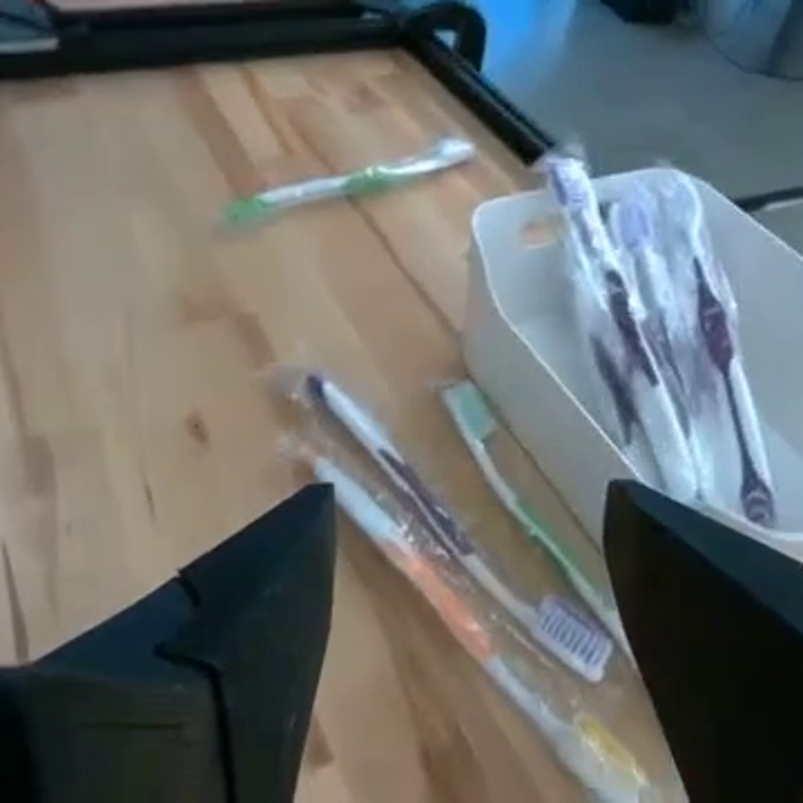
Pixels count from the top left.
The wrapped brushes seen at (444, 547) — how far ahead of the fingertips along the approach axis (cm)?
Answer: 16.0 centimetres.
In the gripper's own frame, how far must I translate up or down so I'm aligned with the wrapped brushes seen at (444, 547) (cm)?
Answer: Down by 10.6 centimetres.
